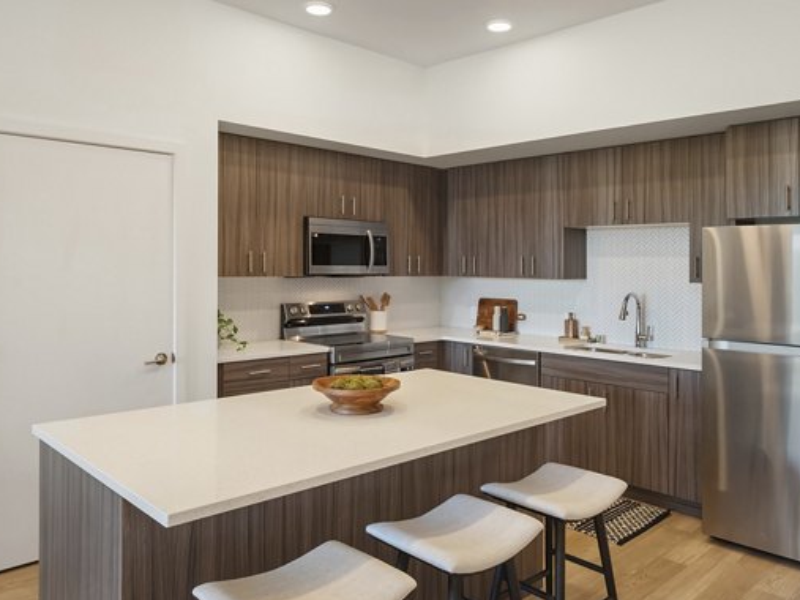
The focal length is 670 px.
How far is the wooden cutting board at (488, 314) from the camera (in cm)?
547.3
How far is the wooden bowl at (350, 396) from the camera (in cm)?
227.9
